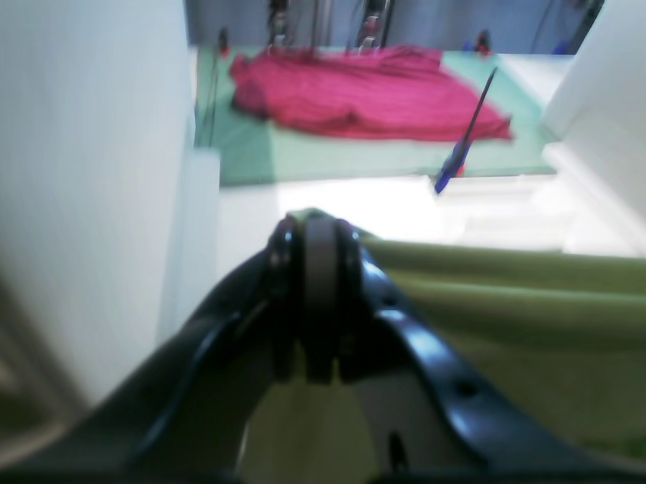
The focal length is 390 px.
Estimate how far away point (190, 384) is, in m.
0.064
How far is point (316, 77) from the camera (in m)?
1.037
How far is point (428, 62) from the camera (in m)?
1.121
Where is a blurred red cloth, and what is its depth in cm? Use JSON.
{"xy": [361, 94], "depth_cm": 98.6}
